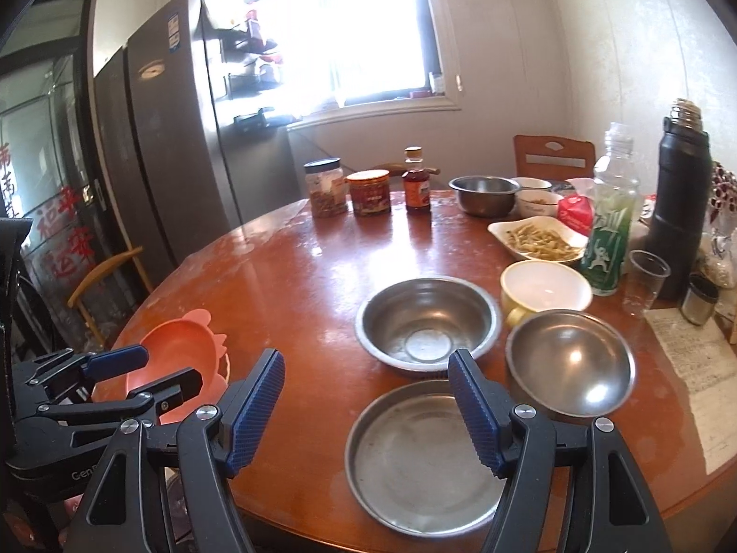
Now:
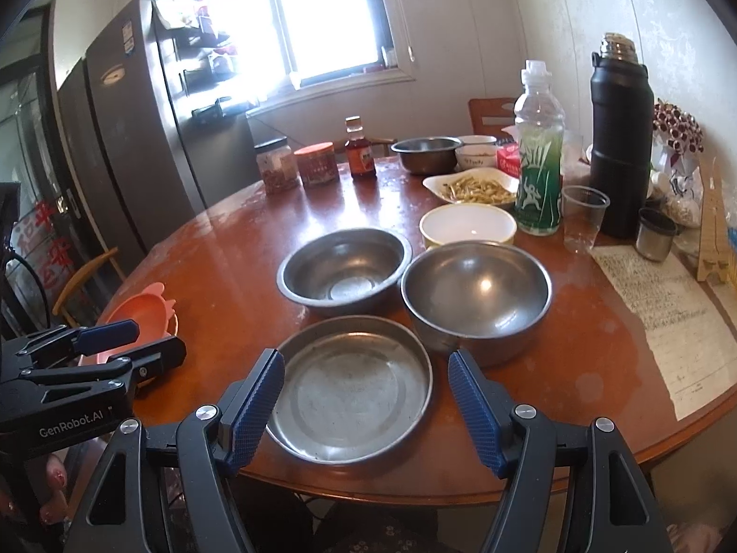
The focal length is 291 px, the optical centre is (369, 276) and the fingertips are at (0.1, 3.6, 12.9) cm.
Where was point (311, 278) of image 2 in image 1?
[387, 328]
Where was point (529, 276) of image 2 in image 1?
[613, 351]
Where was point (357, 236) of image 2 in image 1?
[441, 288]
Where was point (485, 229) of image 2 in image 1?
[560, 290]
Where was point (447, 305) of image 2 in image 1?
[543, 377]
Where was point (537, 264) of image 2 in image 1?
[621, 340]
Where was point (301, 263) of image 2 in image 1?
[379, 311]
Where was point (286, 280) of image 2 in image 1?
[365, 329]
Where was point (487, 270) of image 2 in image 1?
[578, 343]
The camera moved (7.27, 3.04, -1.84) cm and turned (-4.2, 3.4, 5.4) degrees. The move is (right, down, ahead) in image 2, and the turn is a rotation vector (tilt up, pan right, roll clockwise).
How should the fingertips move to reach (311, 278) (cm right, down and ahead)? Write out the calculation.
Same point in image 1: (387, 328)
Lens distortion: small
With the camera's turn undone = (387, 328) rotated by (4.2, -3.4, -5.4) degrees = (373, 305)
Shift in x = 373 - 311 = 62 px
Pixels from centre = 373 - 369 = 4 px
Depth = (focal length · move right - pixels from centre · move ahead) / shift = (291 · 7.27 - 4 · (-1.84)) / 62 = (2115.57 - (-7.36)) / 62 = 2122.93 / 62 = 34.2 cm
Right of the camera = (x - centre x) · depth / focal length = (311 - 369) · 34.2 / 291 = -6.8 cm
Down from the camera = (y - centre y) · depth / focal length = (278 - 276) · 34.2 / 291 = 0.2 cm
Offset = (right, down, depth) - fingertips = (-6.8, 0.2, 34.2) - (0.1, 3.6, 12.9) = (-6.9, -3.4, 21.3) cm
Between the fingers? no
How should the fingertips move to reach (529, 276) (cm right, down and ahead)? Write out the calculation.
Same point in image 1: (613, 351)
Lens distortion: too large to triangulate
Depth by eye ≈ 21.6 cm
Right of the camera ≈ 13.3 cm
Down from the camera ≈ -0.1 cm
Offset = (right, down, depth) - fingertips = (13.3, -0.1, 21.6) - (0.1, 3.6, 12.9) = (13.2, -3.7, 8.7) cm
Between the fingers? no
